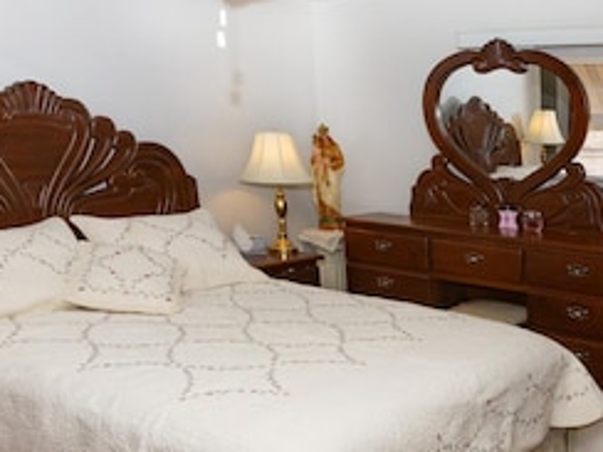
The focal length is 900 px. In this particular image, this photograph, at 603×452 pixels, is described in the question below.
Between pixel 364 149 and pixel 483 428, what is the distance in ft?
9.87

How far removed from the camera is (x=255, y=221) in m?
5.12

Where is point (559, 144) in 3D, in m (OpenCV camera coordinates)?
(1.25, -0.39, 4.36)

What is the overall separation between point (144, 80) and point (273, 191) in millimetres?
1048

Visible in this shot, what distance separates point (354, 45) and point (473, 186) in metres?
1.19

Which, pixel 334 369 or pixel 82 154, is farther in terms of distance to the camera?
pixel 82 154

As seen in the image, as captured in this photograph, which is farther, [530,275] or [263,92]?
[263,92]

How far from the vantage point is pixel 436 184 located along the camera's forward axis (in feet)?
15.9

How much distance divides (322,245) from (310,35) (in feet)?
4.28

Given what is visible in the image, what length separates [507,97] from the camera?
453cm

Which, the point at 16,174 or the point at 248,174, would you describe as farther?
the point at 248,174

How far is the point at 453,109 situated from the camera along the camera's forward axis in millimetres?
4758

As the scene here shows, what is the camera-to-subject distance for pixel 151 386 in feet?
8.02

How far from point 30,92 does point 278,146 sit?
1.29 meters

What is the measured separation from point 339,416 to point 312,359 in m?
0.50

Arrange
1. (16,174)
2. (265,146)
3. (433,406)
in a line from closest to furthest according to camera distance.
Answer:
1. (433,406)
2. (16,174)
3. (265,146)

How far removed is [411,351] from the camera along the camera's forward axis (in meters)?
2.74

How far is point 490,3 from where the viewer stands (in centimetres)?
473

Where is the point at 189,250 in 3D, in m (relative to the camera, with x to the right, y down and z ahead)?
(-0.47, 0.11, 3.88)

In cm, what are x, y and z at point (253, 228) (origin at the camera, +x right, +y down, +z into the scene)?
(-26, 2, 509)

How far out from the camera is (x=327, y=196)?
5.21 m

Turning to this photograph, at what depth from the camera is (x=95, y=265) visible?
138 inches

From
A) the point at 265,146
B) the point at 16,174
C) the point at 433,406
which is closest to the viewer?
the point at 433,406
